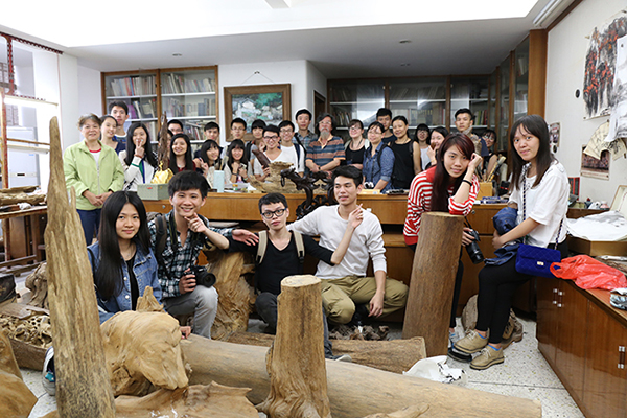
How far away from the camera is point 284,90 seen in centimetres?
635

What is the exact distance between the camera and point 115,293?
191cm

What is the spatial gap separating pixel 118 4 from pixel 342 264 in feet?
15.0

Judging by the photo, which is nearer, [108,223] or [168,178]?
[108,223]

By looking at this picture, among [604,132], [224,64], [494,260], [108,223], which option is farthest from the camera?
[224,64]

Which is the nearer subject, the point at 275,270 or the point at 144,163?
the point at 275,270

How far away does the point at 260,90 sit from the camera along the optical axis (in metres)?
6.44

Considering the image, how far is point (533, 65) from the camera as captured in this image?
4832mm

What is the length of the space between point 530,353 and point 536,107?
337cm

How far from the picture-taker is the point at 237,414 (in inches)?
49.9

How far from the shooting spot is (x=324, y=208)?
2.69m

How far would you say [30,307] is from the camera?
2451mm

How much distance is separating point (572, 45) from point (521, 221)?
100.0 inches

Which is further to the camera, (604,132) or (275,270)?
(604,132)

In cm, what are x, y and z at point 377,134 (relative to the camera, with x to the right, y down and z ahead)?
(62, -72, 411)

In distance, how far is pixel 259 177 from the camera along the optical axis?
11.5ft

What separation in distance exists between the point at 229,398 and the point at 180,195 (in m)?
1.21

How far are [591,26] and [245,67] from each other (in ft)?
14.9

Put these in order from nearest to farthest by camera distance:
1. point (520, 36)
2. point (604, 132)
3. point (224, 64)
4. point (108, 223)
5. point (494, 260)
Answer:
point (108, 223), point (494, 260), point (604, 132), point (520, 36), point (224, 64)

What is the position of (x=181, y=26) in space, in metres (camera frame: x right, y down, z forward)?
(-1.60, -2.21, 5.18)

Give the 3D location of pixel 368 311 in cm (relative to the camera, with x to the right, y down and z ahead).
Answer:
(34, 63, 262)

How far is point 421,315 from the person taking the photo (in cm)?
222

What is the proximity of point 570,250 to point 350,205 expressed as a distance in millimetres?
1393
